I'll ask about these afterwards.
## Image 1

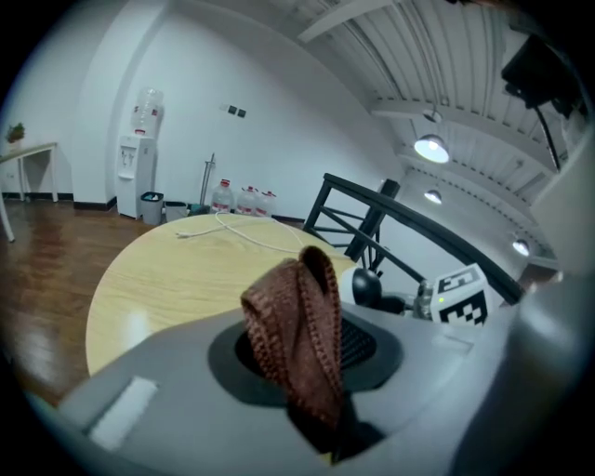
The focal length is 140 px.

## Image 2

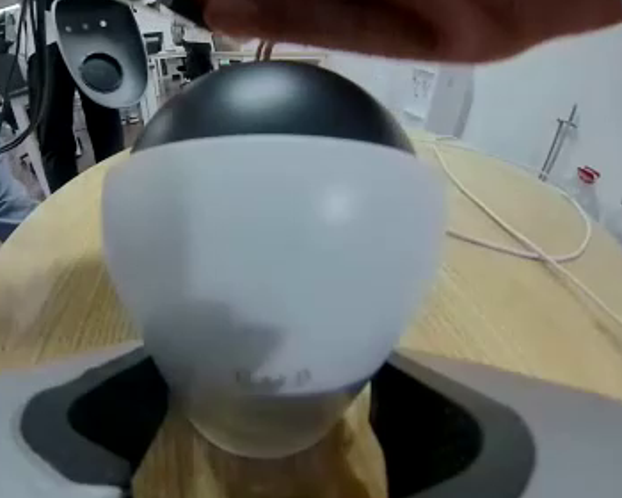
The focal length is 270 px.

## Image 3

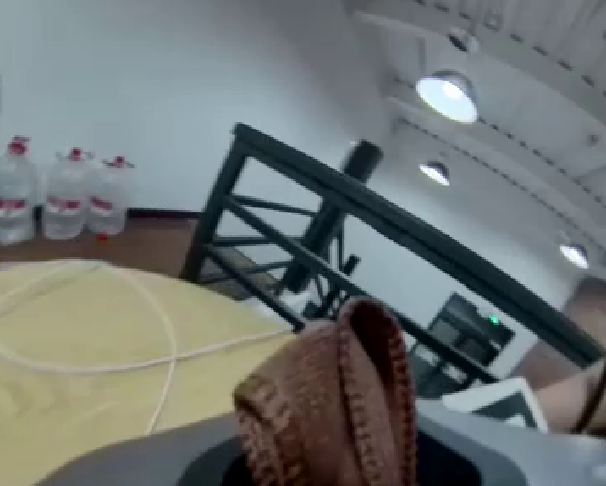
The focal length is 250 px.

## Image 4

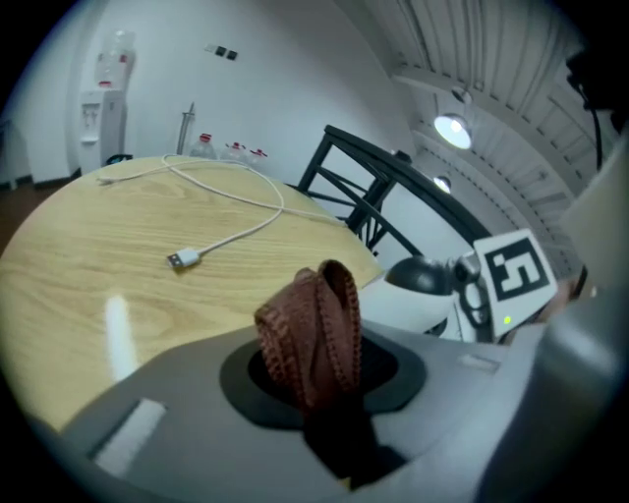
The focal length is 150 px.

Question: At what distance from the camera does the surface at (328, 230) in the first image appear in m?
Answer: 1.10

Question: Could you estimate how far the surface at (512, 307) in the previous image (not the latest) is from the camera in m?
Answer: 0.42

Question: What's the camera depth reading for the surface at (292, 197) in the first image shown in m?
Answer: 2.17

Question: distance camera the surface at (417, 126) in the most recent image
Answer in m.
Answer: 2.44

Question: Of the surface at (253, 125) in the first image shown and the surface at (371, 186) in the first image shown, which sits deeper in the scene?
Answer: surface at (371, 186) in the first image shown

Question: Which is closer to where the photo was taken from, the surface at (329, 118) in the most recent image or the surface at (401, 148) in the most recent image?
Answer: surface at (329, 118) in the most recent image

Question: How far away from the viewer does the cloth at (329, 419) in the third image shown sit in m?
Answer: 0.05

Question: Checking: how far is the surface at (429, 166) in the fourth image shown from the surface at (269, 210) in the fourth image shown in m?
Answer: 5.07

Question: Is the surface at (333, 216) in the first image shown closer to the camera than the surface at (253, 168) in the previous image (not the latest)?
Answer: yes

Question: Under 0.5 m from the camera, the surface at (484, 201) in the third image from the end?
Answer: yes

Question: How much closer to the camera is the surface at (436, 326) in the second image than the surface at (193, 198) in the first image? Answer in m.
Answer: 1.30

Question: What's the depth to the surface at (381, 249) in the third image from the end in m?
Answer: 0.05

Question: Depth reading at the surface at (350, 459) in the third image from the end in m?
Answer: 0.10

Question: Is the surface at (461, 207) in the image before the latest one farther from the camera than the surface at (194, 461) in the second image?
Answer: yes

